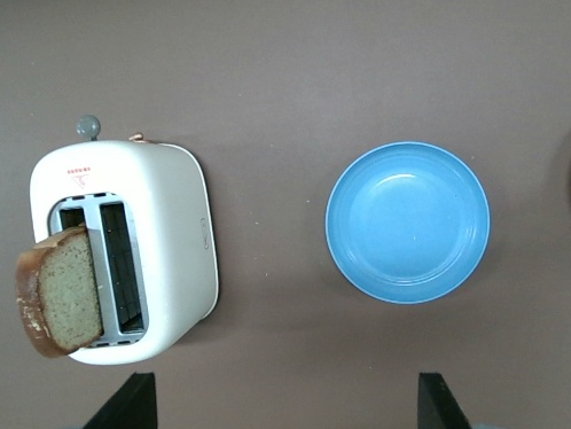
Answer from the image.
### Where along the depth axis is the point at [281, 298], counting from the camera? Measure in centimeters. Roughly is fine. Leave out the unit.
58

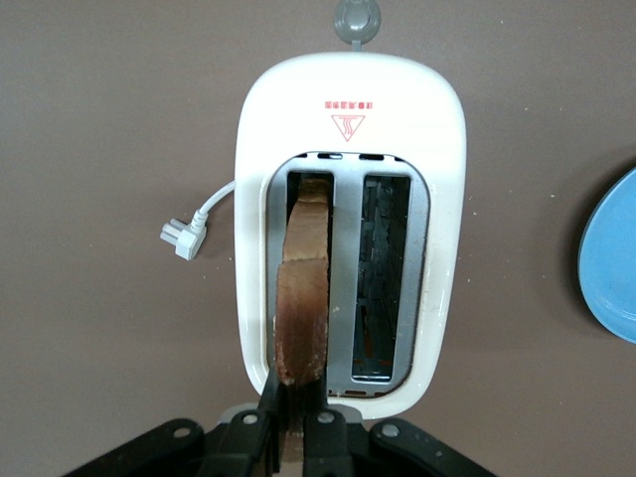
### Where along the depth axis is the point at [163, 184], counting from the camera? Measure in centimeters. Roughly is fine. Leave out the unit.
37

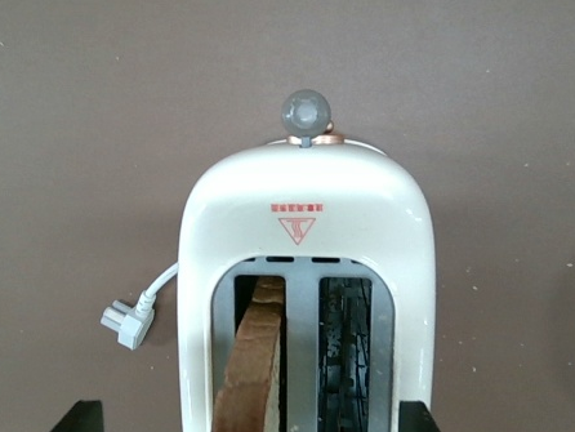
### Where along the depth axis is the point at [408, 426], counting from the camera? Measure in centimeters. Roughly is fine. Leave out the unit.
14

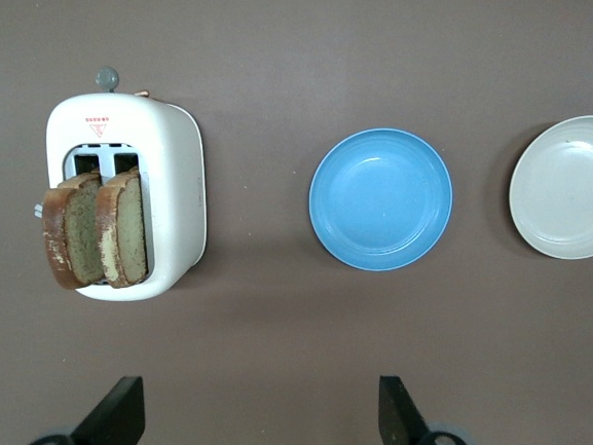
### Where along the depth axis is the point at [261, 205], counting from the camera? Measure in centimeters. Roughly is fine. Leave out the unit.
57

